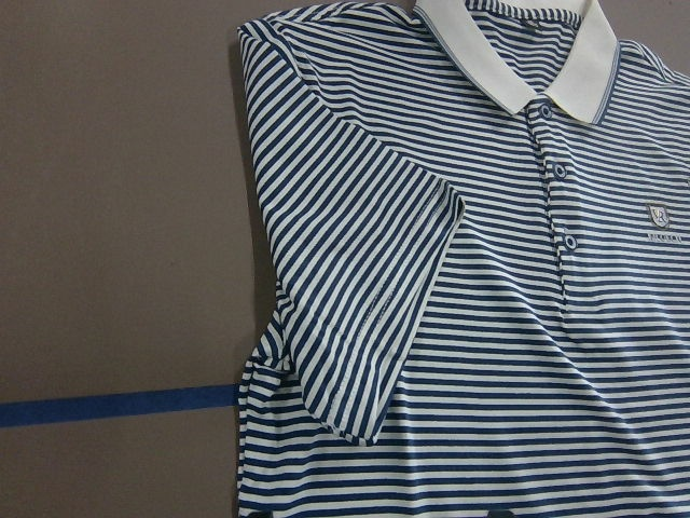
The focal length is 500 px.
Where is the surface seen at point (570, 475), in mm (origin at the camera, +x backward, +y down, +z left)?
(-280, 119, -126)

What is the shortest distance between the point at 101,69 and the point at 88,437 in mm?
189

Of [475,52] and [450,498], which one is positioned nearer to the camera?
[450,498]

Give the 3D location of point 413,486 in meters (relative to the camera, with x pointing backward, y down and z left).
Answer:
(-0.249, 0.111, -0.034)

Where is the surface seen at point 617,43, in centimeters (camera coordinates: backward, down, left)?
(-40.8, -17.8, -22.2)

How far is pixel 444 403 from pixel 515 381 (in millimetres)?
48

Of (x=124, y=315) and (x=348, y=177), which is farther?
(x=348, y=177)

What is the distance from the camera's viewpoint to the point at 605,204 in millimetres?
357

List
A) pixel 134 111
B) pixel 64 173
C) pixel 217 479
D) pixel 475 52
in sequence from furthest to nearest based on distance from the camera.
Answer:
pixel 475 52
pixel 134 111
pixel 64 173
pixel 217 479

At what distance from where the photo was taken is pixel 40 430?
0.212 meters

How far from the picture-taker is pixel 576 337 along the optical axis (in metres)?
0.310

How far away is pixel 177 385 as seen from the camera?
0.234 meters

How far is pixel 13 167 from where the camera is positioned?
241mm

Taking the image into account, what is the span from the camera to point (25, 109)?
25.1 cm

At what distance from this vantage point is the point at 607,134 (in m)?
0.387

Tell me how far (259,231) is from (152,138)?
2.96 inches

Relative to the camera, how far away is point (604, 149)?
37.9 centimetres

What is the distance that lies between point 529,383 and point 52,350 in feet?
0.813

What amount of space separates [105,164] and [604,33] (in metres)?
0.389

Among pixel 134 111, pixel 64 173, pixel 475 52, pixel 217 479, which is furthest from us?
pixel 475 52

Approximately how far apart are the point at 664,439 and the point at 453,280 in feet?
0.548

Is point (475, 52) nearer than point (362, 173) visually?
No

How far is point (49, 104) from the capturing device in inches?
10.07
